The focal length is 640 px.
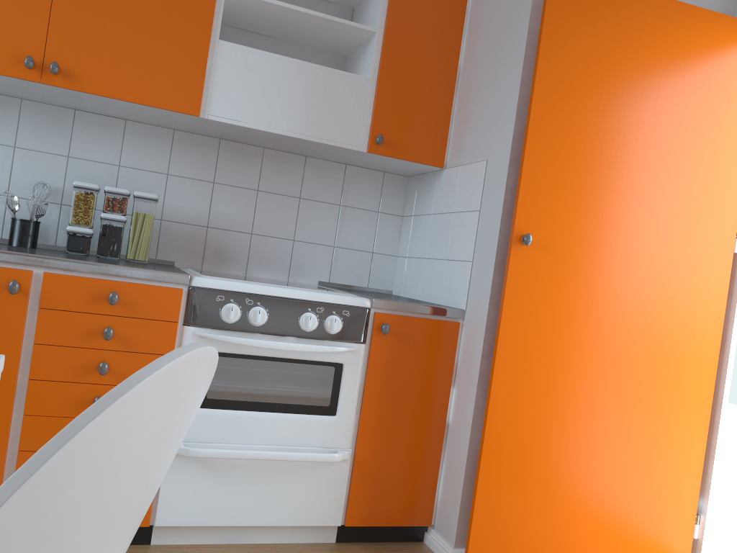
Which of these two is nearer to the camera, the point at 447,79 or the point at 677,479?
the point at 677,479

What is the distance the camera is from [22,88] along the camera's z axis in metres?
2.23

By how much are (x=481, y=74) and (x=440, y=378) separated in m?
1.16

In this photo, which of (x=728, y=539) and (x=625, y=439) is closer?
(x=625, y=439)

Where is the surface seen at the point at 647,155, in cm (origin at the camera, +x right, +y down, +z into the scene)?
(102, -39, 219)

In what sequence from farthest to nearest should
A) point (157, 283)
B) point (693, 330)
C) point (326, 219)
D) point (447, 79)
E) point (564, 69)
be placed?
point (326, 219)
point (447, 79)
point (693, 330)
point (564, 69)
point (157, 283)

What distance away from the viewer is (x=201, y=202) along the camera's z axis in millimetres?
2641

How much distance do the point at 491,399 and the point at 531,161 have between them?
78 cm

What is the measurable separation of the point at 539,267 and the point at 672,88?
0.80 metres

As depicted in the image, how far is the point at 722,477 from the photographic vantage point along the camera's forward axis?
8499mm

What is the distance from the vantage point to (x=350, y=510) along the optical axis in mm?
2200

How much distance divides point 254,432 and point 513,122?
1355 mm

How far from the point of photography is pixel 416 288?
2.71 metres

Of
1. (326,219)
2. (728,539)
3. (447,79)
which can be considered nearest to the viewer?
(447,79)

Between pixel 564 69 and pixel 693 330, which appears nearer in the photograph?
pixel 564 69

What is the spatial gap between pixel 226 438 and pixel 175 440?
1516mm

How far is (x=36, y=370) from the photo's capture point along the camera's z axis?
185 cm

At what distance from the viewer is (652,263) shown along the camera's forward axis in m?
2.21

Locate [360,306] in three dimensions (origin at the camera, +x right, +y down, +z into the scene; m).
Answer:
(0.04, 0.13, 2.18)

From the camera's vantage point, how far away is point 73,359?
1.88 metres

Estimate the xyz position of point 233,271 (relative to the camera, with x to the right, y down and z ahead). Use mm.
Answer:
(-490, 7, 2698)

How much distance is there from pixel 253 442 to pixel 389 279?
1.12 m

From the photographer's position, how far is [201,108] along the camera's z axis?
7.50 feet
